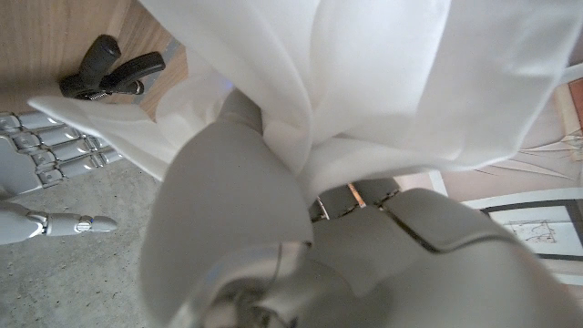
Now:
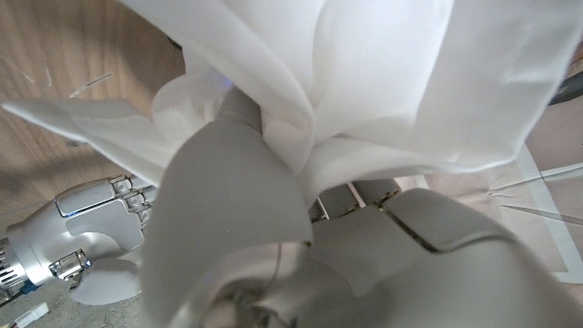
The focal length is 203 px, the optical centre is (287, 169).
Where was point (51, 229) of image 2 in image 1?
out of view
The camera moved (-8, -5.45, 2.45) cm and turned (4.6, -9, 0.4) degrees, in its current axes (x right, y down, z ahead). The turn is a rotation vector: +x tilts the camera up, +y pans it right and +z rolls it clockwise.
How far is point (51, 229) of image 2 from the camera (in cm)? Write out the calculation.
Match in image 1: out of view, so can't triangulate
Estimated depth ≈ 20.4 cm
